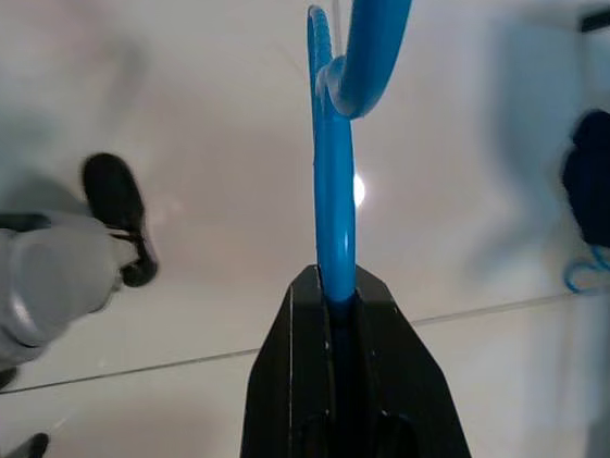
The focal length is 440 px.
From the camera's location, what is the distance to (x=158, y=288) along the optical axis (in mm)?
653

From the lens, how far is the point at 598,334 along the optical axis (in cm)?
85.9

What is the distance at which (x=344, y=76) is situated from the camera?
0.068 meters

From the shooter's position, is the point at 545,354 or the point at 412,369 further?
the point at 545,354

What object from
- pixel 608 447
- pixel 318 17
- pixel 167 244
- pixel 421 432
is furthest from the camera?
pixel 608 447

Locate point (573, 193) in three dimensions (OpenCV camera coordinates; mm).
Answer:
(485, -65, 802)

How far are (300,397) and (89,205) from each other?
1.984 feet

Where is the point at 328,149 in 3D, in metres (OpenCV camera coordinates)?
(0.004, -0.015, 0.082)

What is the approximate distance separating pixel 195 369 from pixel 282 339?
0.667m

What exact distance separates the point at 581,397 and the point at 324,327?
100.9 cm

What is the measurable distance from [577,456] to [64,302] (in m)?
1.011

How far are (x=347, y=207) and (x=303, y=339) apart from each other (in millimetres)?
25

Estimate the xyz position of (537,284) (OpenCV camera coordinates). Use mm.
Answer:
(431, 103, 825)

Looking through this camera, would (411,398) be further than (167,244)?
No

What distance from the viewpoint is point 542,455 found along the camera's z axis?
2.887ft

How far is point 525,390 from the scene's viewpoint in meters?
0.851

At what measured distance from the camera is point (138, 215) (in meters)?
0.608

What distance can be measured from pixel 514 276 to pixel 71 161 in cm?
76.3

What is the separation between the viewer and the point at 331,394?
0.066 metres

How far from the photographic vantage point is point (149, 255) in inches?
23.91

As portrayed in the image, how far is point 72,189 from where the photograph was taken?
1.995 feet

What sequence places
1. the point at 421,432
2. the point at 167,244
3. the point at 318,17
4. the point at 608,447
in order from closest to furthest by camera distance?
the point at 421,432 < the point at 318,17 < the point at 167,244 < the point at 608,447

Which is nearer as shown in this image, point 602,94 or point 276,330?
point 276,330
